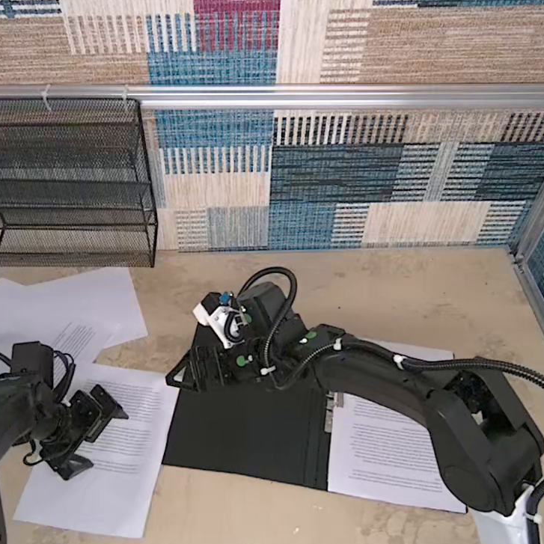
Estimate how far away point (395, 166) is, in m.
1.121
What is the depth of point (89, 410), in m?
0.852
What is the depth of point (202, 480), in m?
0.916
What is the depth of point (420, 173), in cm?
113.1
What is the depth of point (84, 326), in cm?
111.1
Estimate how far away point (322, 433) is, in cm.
96.0
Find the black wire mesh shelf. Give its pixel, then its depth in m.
(35, 182), 1.121 m
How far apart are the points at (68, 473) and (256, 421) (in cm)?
31.8
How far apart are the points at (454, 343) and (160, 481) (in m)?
0.607
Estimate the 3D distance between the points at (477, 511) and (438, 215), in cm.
77.4
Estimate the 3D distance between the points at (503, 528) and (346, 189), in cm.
74.5
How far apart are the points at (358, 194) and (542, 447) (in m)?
0.710
